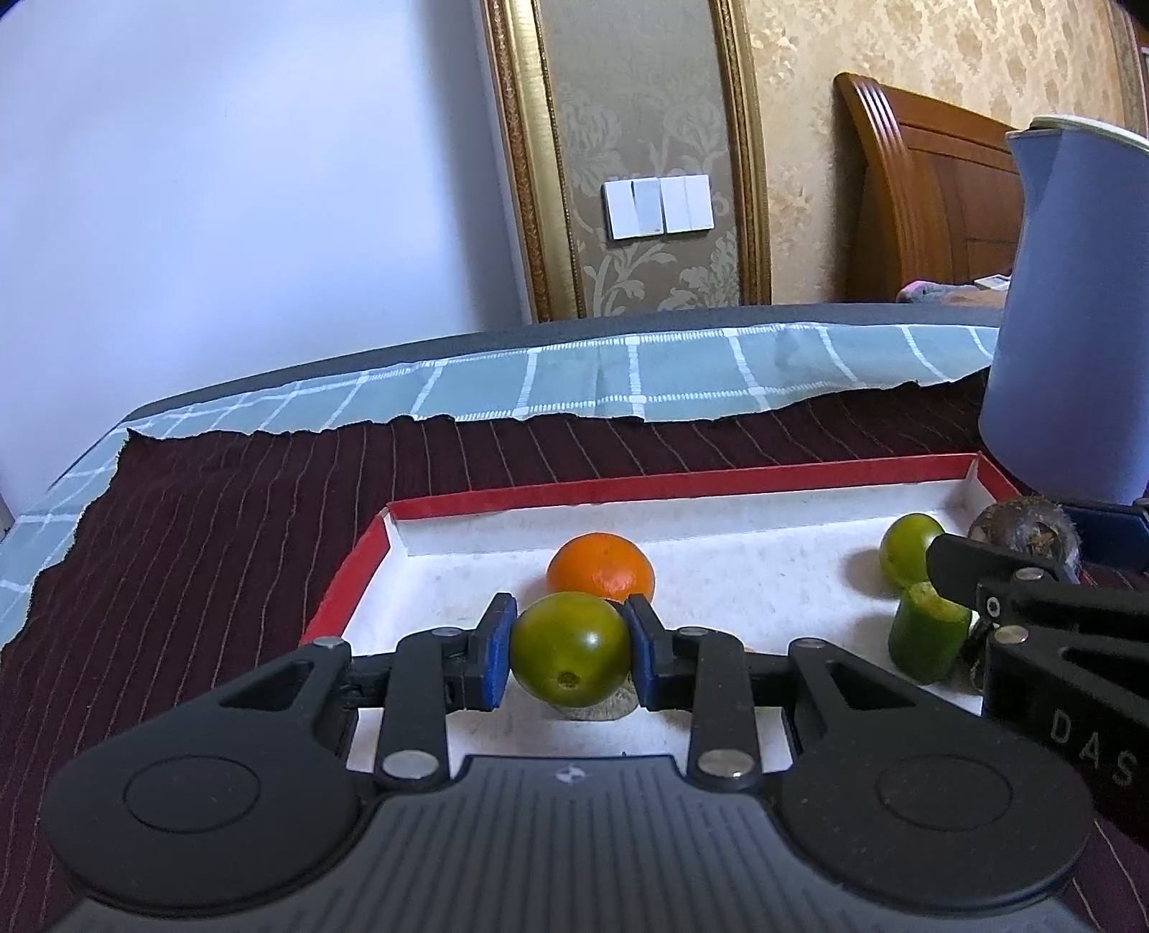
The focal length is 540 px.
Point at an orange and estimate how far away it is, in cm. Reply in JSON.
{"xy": [604, 565], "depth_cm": 20.6}
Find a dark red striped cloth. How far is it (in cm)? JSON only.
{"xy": [197, 571], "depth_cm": 28.7}
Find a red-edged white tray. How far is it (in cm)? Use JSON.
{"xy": [768, 555], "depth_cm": 24.0}
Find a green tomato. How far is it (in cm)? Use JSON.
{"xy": [568, 639], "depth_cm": 12.7}
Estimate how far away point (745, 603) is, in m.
0.219
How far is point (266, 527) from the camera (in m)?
0.317
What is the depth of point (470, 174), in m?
0.734
